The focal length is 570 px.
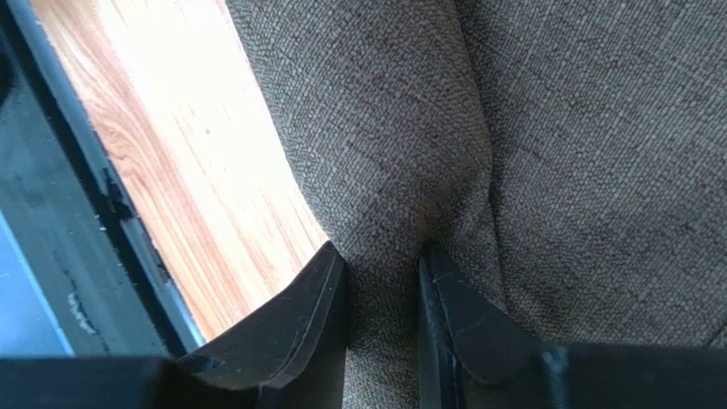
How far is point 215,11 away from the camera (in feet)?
0.620

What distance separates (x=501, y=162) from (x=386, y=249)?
36mm

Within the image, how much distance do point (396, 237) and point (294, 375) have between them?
67 mm

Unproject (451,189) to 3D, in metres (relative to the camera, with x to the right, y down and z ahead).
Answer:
(0.020, -0.004, 0.131)

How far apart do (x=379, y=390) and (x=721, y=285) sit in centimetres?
8.1

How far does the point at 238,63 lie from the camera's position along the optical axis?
19.0cm

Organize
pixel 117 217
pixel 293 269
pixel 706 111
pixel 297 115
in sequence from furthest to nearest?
pixel 117 217, pixel 293 269, pixel 297 115, pixel 706 111

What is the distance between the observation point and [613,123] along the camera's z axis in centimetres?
11.9

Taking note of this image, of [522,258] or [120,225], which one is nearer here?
[522,258]

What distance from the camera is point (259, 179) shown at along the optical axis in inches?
8.01

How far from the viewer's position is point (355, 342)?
0.139 m

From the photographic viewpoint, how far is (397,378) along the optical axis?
14.1 cm

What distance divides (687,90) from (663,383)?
0.094m

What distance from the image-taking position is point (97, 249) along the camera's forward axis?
12.18 inches

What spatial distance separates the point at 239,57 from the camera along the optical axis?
0.189 metres

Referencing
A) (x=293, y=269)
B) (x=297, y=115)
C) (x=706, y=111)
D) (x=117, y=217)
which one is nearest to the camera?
(x=706, y=111)

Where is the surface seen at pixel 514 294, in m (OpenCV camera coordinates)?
(0.039, 0.023, 0.147)

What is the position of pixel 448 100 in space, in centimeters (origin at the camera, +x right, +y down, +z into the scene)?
(1.9, -2.3, 12.4)

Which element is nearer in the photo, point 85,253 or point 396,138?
point 396,138

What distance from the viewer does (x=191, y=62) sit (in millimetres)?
206

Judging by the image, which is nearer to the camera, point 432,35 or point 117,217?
point 432,35

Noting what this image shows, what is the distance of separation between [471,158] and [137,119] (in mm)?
167

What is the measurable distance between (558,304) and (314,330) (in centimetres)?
7.7
